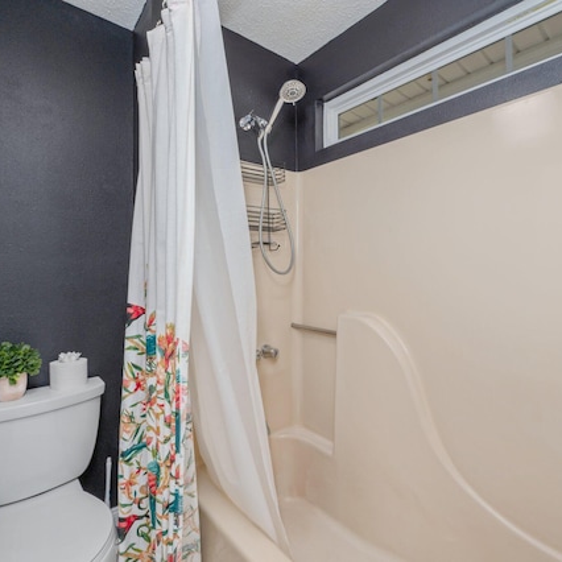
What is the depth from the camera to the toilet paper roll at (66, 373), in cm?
137.0
